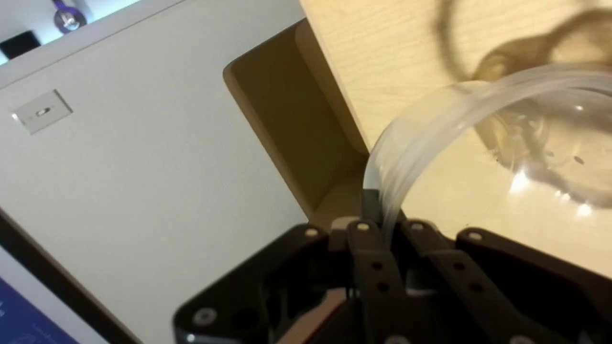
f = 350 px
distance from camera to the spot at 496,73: 26.1 cm
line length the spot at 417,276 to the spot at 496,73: 21.0 cm
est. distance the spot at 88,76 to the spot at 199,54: 31.0 cm
